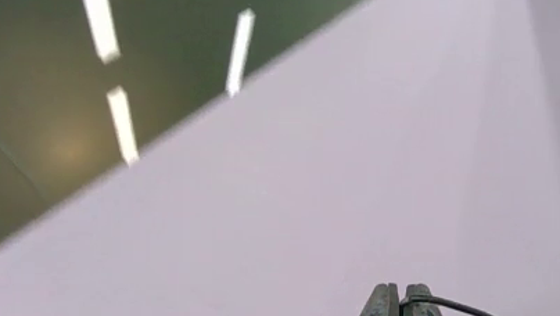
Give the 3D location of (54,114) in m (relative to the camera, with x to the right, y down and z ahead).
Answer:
(-0.870, -0.162, 2.648)

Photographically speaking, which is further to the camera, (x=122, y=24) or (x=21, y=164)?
(x=21, y=164)

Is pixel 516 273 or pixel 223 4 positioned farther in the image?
pixel 223 4

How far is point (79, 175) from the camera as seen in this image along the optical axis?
3.04 m

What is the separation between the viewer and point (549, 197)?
846mm

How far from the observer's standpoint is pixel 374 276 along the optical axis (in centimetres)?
77.5

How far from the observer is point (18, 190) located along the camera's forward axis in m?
2.84

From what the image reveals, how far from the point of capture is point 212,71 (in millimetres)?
3055

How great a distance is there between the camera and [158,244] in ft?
2.47

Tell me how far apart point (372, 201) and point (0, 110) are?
201.9 cm

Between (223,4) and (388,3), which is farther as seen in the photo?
(223,4)

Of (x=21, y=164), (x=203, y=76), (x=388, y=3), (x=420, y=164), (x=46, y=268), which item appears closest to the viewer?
(x=46, y=268)

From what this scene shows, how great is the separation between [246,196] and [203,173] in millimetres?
59

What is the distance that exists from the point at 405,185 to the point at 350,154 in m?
0.09

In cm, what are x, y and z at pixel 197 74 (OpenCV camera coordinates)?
(-36.5, -38.6, 301.1)

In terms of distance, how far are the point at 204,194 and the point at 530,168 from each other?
1.551 ft

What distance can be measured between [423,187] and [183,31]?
6.800 feet

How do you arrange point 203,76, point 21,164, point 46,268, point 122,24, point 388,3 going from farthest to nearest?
point 203,76
point 21,164
point 122,24
point 388,3
point 46,268

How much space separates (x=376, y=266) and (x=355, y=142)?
0.17 m

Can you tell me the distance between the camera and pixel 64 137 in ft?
9.15

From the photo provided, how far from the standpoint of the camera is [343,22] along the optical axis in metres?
0.88

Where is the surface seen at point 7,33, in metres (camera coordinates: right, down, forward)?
(-0.868, -0.396, 2.242)

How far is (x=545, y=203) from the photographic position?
842 millimetres
